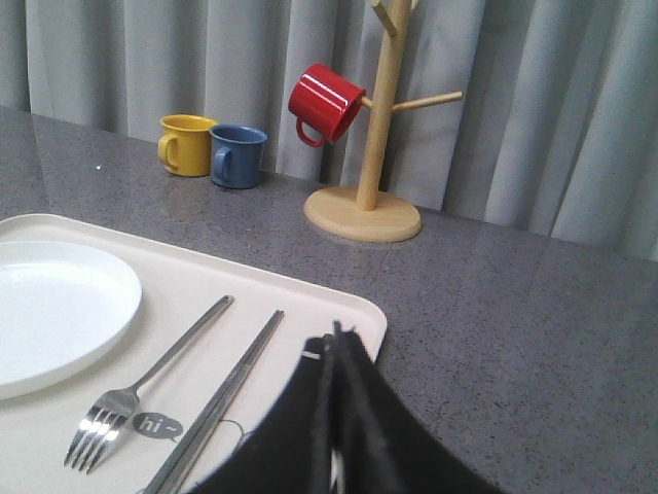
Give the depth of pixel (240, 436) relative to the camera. Close to 308 millimeters.
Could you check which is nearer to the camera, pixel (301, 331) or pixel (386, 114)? Closer: pixel (301, 331)
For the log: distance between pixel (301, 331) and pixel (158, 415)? My estimate is 128 millimeters.
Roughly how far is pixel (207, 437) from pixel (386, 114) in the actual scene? About 400 millimeters.
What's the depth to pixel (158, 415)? Looks like 314 millimeters.
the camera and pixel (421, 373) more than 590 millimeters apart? No
